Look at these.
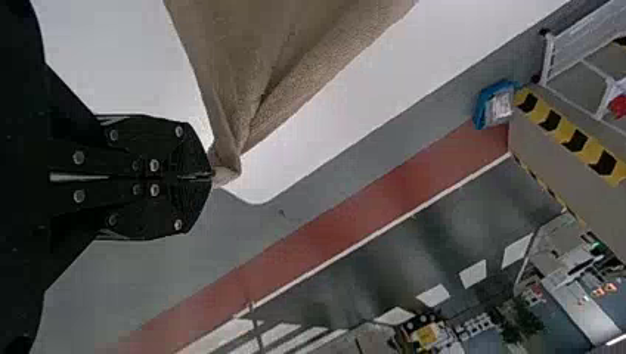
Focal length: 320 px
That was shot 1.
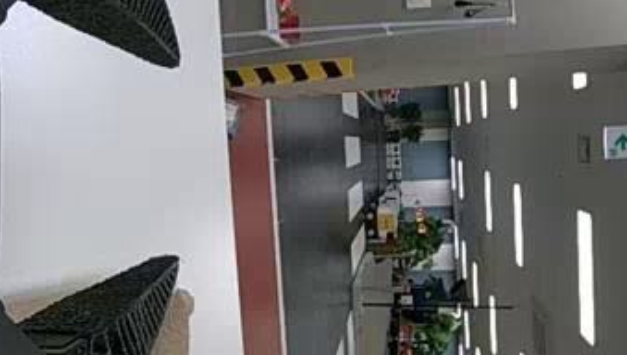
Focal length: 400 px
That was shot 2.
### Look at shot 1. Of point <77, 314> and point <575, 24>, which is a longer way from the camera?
Point <77, 314>.

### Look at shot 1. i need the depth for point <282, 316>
3.94 metres.

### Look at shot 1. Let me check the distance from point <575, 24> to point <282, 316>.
3.85 metres.

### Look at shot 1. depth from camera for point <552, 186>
2.37 metres.

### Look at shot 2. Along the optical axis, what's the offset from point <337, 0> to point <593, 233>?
1.44 metres.

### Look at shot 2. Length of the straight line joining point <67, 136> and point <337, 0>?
1.98 metres.

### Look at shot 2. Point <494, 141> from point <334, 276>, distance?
4.25 metres.

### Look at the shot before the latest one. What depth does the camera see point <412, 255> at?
4.07 metres.

